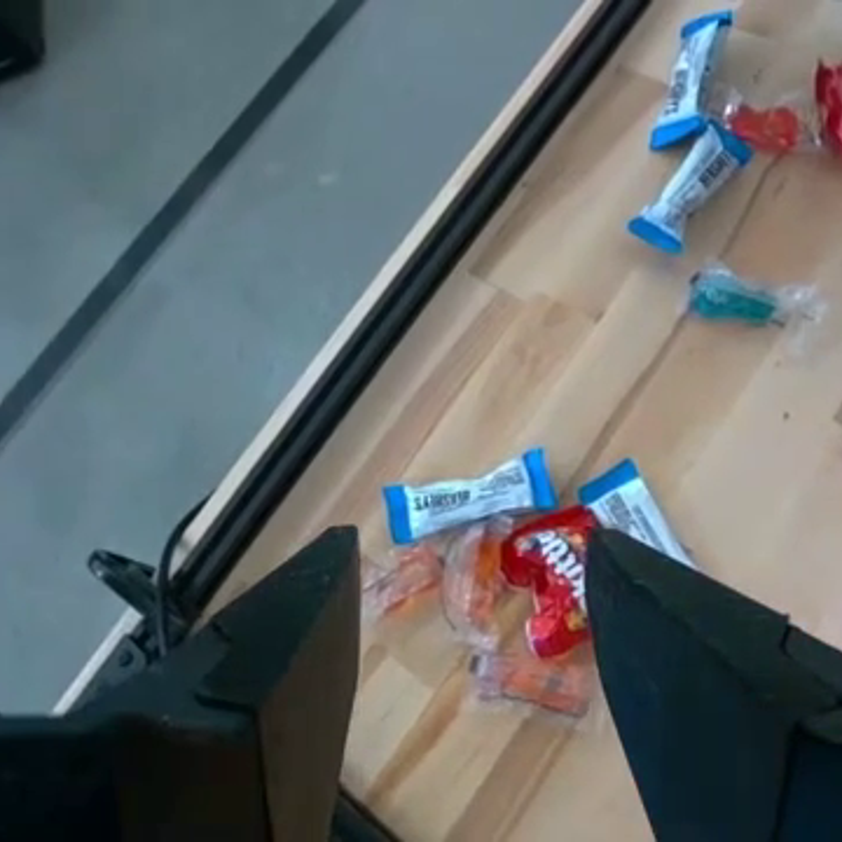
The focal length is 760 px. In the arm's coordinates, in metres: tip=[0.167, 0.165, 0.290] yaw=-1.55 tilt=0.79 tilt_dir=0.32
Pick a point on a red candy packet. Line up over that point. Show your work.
Red candy packet: pixel (543, 562)
Spot straight below the gripper: (605, 690)
Error right in the image ≈ -0.023 m
Error up in the image ≈ 0.059 m
Image right, in the arm's axes = (cos(yaw), sin(yaw)) = (cos(-1.55), sin(-1.55)) = (0.021, -1.000)
Image up, in the arm's axes = (-sin(yaw), cos(yaw)) = (1.000, 0.021)
Move = error right × image right + error up × image up = -0.023 × (0.021, -1.000) + 0.059 × (1.000, 0.021) = (0.059, 0.024) m
Target = tip + move = (0.167, 0.165) + (0.059, 0.024) = (0.226, 0.189) m
Length of the move = √(0.059² + 0.024²) = 0.064 m
Lined up to begin with (within 0.02 m)? 0.064 ≥ 0.02, so no
